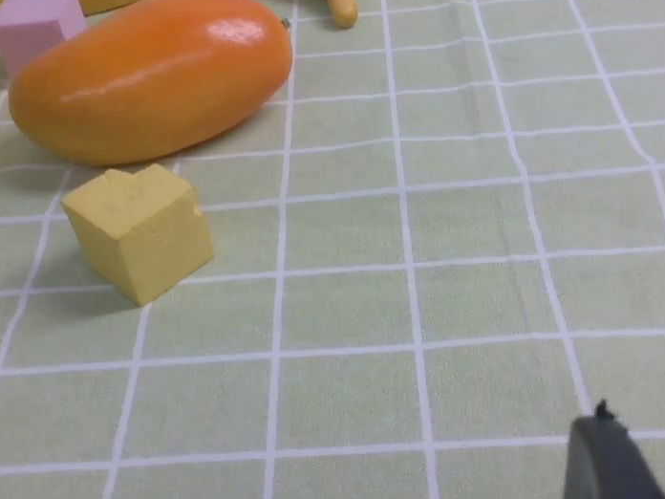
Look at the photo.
<question>So how far is the surface at column 561, row 423 from the yellow cube at column 139, row 231? Report lengths in centimetres.</question>
<answer>15.5 cm</answer>
<question>Verify: the yellow cube at column 139, row 231 has smaller depth from the camera than the surface at column 351, row 96. True or false?</question>
<answer>True</answer>
<question>What's the depth to the surface at column 313, row 32? Report lengths in centimetres.</question>
<answer>45.7 cm</answer>
<question>how far away is the surface at column 601, row 305 from the camera in this shot
Report lengths in centimetres.</question>
<answer>30.2 cm</answer>
<question>Which is nearest the camera out of the surface at column 255, row 374 and the surface at column 488, row 136?</question>
<answer>The surface at column 255, row 374</answer>
